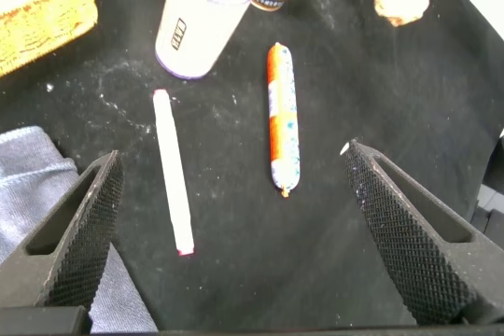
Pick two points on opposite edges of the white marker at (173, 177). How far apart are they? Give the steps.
Physical size ≈ 15.5 cm
Opposite edges: (160, 90), (186, 254)
Size in the image = √((186 − 160)² + (254 − 90)²) = 166 px
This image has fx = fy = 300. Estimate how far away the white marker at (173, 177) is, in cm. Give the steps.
Depth = focal length × physical size / size in the image = 300 × 15.5 / 166 = 28.0 cm
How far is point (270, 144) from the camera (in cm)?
31.7
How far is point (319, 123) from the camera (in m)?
0.356
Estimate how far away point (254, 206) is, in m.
0.296
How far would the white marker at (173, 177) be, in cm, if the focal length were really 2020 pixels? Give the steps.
Depth = focal length × physical size / size in the image = 2020 × 15.5 / 166 = 188.6 cm
